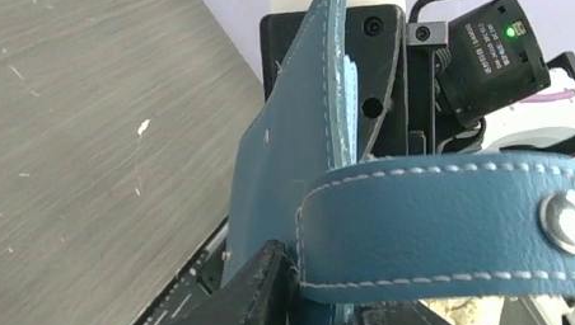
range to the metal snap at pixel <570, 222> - 7.5 cm
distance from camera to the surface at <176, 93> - 74.1 cm
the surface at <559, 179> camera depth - 7.7 cm
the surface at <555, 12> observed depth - 72.2 cm
